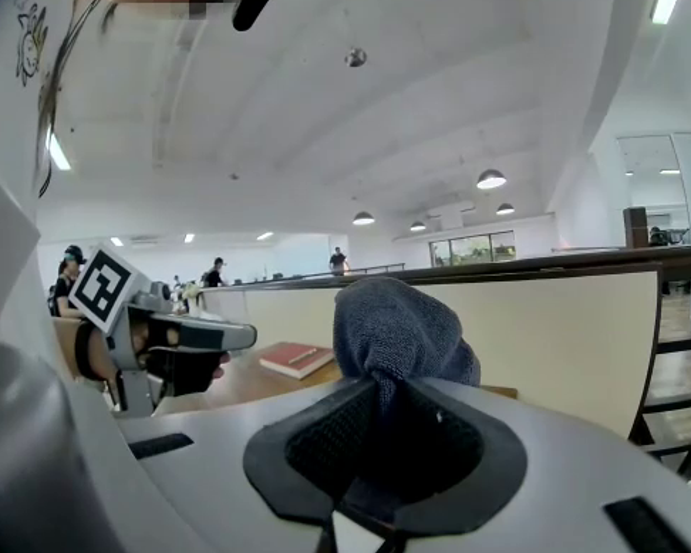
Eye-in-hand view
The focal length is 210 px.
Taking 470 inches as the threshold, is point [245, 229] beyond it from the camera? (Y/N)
N
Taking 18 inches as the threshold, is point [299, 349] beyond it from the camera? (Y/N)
Y
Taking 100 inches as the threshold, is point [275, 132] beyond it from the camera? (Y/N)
Y
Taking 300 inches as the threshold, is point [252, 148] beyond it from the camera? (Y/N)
N
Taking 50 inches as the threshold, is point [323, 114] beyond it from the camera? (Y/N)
Y
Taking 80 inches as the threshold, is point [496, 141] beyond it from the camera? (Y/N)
Y
